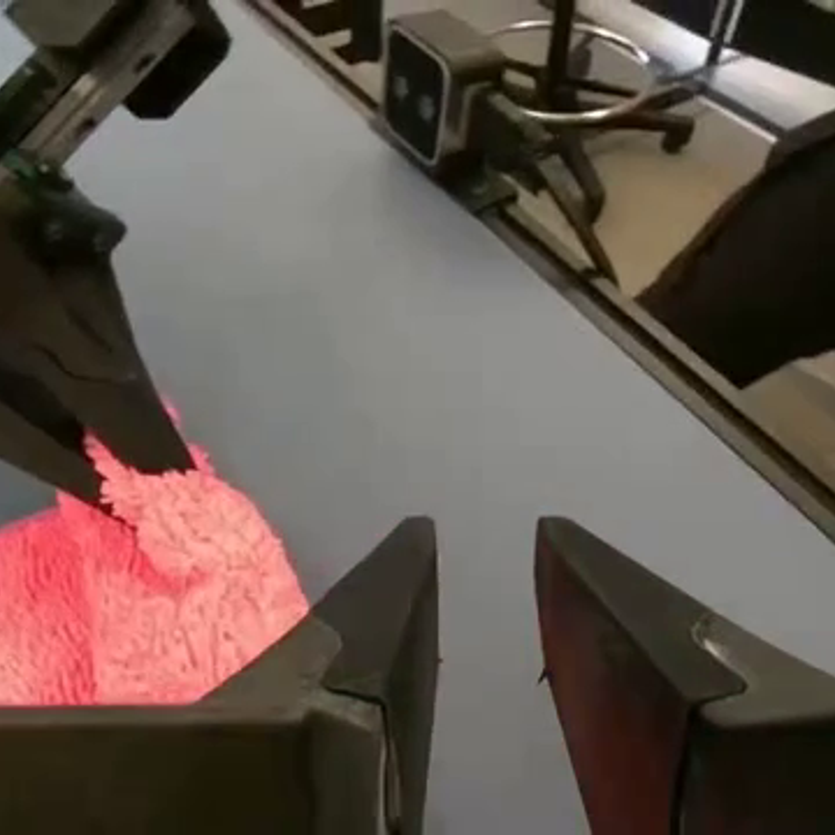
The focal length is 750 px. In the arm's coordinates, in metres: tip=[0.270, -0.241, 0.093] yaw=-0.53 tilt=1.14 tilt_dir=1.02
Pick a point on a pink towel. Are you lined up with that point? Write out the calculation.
Pink towel: at (91, 611)
Where the gripper would land if lowered vertically: (449, 785)
Offset right in the image ≈ -0.092 m
Offset up in the image ≈ 0.041 m
Image right, in the arm's axes = (cos(yaw), sin(yaw)) = (cos(-0.53), sin(-0.53)) = (0.863, -0.506)
Image up, in the arm's axes = (-sin(yaw), cos(yaw)) = (0.506, 0.863)
Move = offset right × image right + offset up × image up = -0.092 × (0.863, -0.506) + 0.041 × (0.506, 0.863) = (-0.059, 0.082) m
Goal = tip + move = (0.270, -0.241) + (-0.059, 0.082) = (0.211, -0.159) m
Length of the move = √((-0.059)² + 0.082²) = 0.101 m
Lined up (within 0.02 m)? 0.101 ≥ 0.02, so no
